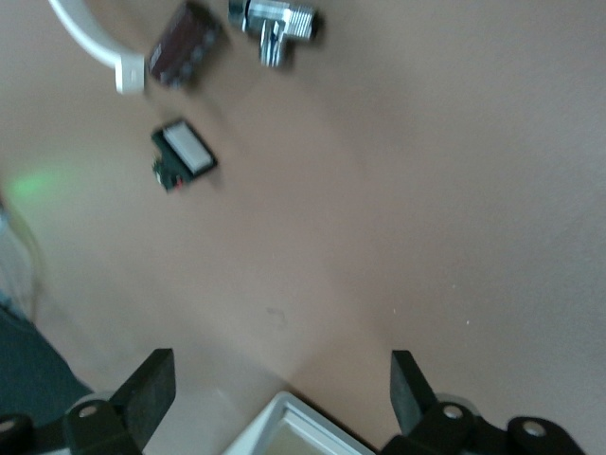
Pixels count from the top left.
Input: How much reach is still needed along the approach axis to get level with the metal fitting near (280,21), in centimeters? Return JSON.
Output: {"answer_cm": 8.2}
